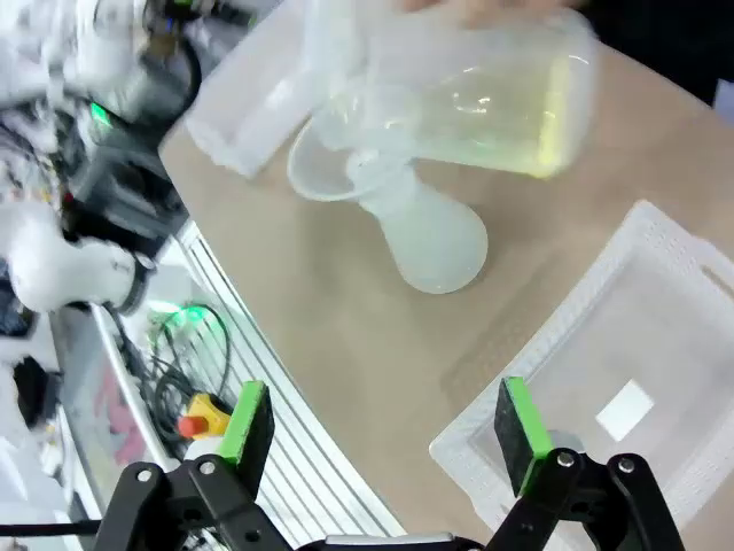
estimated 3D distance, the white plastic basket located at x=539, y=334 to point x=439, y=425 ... 15.3 centimeters.
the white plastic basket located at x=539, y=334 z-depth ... 31.5 centimeters.
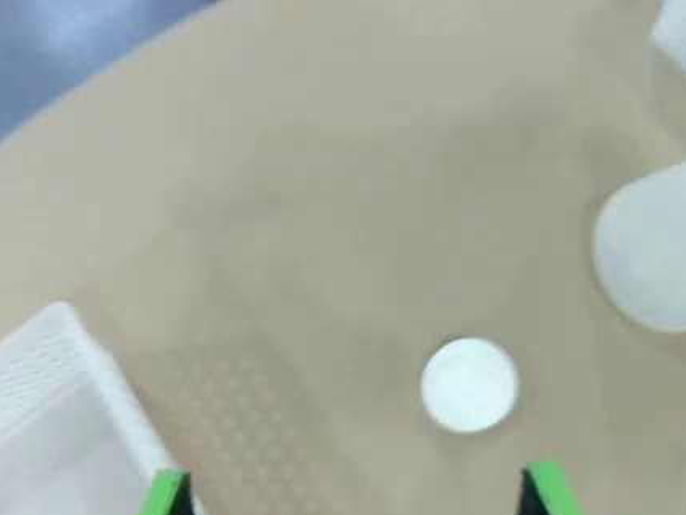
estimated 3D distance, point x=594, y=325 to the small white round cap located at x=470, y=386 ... 9.3 centimeters.
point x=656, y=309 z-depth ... 34.3 centimeters.
